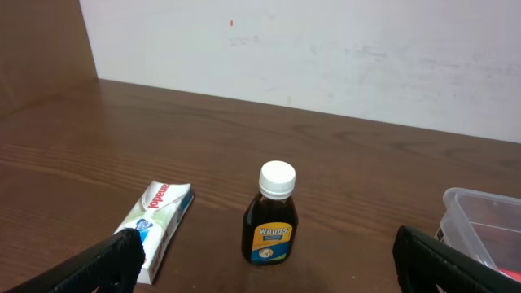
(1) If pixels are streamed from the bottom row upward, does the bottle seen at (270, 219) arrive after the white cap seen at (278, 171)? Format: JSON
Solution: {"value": "no"}
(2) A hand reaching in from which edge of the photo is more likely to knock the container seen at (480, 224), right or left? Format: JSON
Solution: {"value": "right"}
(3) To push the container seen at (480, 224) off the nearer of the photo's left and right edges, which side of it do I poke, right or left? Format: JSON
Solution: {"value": "left"}
